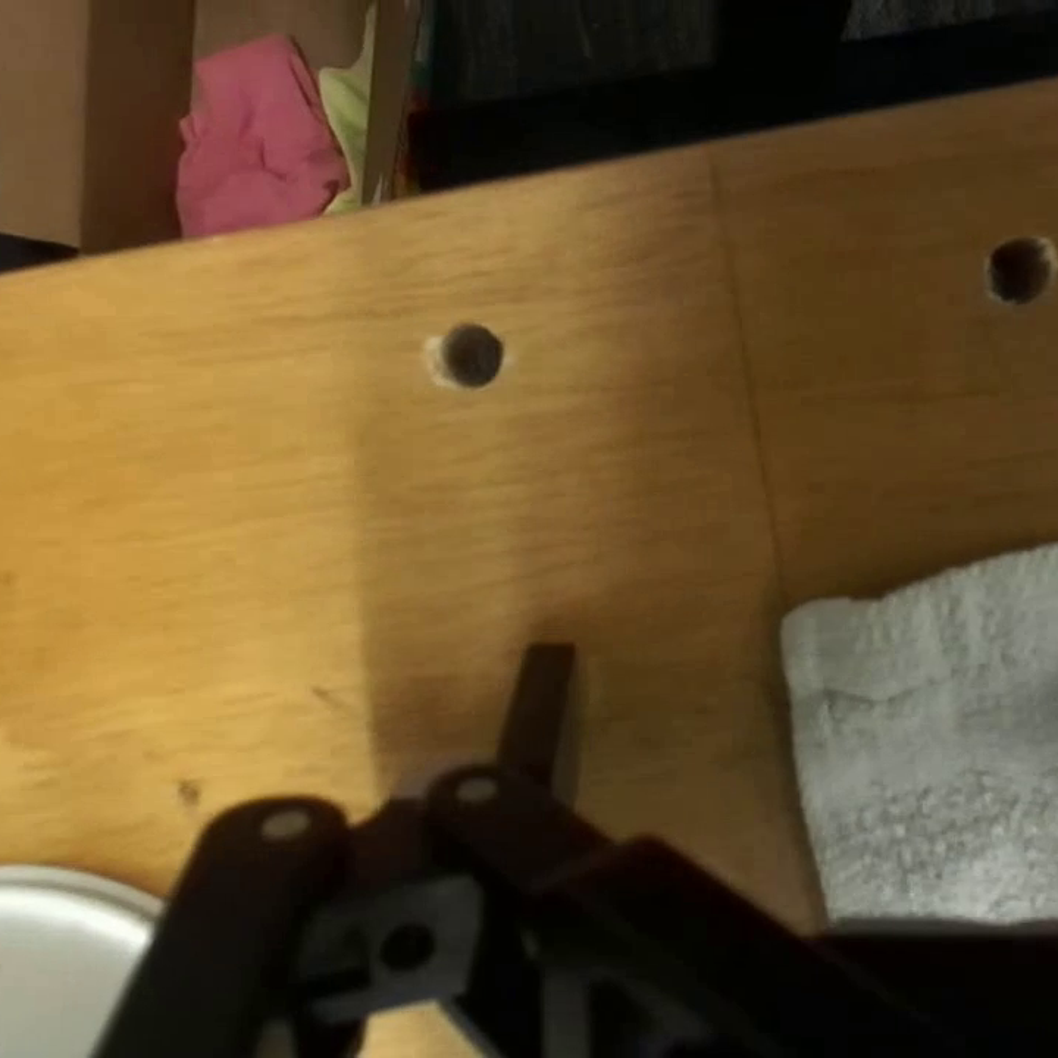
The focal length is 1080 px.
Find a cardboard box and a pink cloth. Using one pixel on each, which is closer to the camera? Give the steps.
Cardboard box: at (55, 71), depth ≈ 85.3 cm
Pink cloth: at (265, 166), depth ≈ 100.4 cm
Comparison: 85.3 < 100.4
Closer: cardboard box
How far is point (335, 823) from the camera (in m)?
0.110
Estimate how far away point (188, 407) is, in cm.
16.7
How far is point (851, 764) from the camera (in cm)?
16.4
